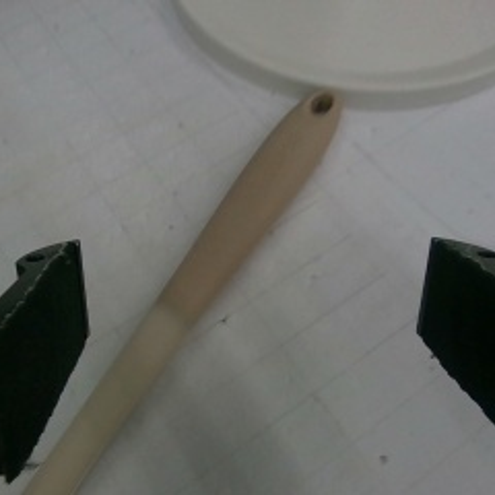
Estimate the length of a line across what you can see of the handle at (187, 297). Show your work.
True span ≈ 1.8 cm
Opposite edges: (167, 283), (205, 310)
Span in the image = √((205 - 167)² + (310 - 283)²) = 47 px
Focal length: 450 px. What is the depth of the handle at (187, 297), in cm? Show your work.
Distance from the camera = focal length × true span / span in the image = 450 × 1.8 / 47 = 17.2 cm
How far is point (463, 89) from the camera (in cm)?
19.7
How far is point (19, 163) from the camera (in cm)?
20.2
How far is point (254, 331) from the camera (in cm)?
16.3
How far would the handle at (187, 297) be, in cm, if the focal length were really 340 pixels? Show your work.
Distance from the camera = focal length × true span / span in the image = 340 × 1.8 / 47 = 13.0 cm
